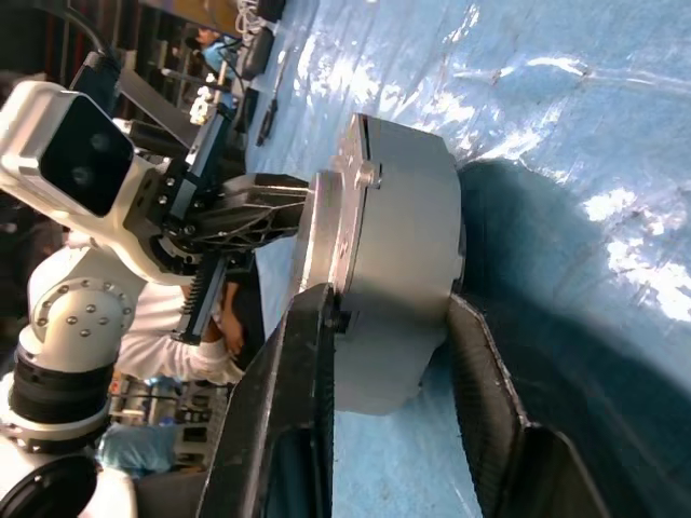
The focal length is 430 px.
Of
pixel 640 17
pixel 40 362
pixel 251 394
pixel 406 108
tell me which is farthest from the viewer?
pixel 40 362

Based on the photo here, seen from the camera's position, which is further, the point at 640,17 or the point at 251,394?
the point at 640,17

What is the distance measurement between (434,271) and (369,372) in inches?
1.20

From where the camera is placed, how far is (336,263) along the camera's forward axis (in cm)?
9.8

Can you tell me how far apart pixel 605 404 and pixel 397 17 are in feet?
0.693

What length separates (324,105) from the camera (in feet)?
1.065

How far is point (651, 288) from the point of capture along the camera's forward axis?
77 millimetres

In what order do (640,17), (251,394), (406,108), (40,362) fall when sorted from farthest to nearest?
(40,362)
(406,108)
(640,17)
(251,394)

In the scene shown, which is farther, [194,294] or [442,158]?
[194,294]

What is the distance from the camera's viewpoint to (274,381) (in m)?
0.065

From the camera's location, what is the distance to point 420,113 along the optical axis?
0.574ft

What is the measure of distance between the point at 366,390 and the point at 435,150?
0.206ft

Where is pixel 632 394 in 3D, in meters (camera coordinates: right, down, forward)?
(0.053, 0.024, 0.077)

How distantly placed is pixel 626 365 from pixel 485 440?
33mm

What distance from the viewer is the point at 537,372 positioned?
2.56 inches

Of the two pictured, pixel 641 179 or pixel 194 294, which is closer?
pixel 641 179

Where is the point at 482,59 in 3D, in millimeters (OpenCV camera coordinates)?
(47, -68, 140)

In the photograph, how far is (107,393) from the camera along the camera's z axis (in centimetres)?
28.9

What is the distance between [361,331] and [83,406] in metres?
0.258

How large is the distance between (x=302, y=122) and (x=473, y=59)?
0.842 feet

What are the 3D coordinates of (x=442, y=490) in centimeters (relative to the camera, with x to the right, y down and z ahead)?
(2.8, 6.3, 11.8)

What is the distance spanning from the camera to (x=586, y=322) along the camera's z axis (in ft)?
0.289

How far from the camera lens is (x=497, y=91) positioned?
0.129 metres
